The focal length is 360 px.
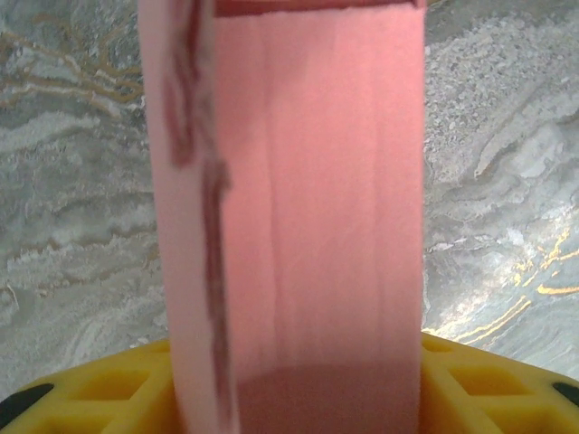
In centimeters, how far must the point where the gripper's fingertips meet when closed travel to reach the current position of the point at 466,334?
10.8

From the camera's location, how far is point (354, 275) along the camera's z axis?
2.27 inches

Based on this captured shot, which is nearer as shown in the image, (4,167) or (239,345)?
(239,345)

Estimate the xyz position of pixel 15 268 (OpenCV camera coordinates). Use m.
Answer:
(-0.137, 0.025, 0.173)

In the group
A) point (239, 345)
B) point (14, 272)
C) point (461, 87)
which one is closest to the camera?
point (239, 345)

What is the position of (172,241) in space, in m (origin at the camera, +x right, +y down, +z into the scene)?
(-0.021, 0.004, 0.062)

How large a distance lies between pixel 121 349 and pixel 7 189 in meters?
0.094

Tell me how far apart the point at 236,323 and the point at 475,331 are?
148 millimetres

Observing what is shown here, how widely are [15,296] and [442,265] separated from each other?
20.7 cm

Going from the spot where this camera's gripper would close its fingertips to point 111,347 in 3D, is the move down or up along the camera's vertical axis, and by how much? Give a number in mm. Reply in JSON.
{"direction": "down", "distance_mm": 30}

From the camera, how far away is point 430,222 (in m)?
0.158

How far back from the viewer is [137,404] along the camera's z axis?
0.058 m

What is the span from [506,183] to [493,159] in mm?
12

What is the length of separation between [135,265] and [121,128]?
64 mm

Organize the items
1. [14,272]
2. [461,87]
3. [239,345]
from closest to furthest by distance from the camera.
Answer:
[239,345] → [461,87] → [14,272]

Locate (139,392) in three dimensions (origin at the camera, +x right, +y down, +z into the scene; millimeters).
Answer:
(-27, 31, 62)

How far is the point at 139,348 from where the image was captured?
0.259 feet

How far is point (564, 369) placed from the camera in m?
0.164

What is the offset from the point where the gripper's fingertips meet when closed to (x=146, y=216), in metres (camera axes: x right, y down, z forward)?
(-0.070, -0.035, 0.072)

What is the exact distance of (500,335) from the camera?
0.163m

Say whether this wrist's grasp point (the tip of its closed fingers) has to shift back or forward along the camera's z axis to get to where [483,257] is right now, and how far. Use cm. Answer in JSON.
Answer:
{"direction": "forward", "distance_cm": 6.6}

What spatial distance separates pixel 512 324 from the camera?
0.533 ft

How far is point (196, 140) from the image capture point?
53 mm

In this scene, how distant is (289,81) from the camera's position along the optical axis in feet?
0.170

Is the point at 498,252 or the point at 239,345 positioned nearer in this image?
the point at 239,345

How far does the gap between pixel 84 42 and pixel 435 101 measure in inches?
6.14
